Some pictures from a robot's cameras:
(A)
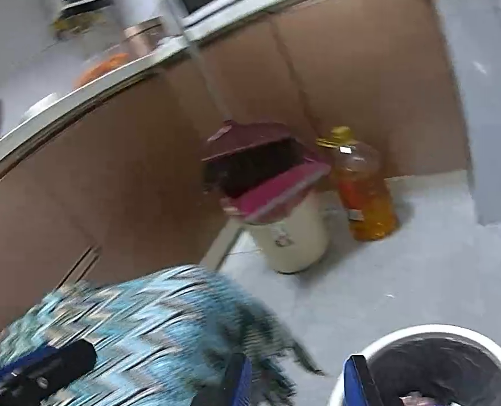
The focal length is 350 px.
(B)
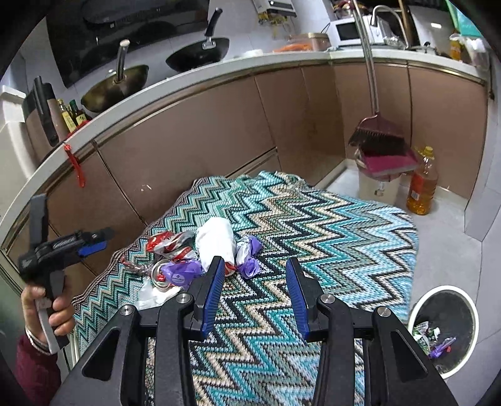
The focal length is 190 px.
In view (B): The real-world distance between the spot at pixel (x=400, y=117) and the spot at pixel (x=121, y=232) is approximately 1.303 m.
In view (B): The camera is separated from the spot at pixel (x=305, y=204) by 0.357 m.
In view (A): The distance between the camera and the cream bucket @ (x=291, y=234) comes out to 0.991 m.
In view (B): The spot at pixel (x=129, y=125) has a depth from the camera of 0.398 m.
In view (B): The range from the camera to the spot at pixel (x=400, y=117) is 0.695 m.
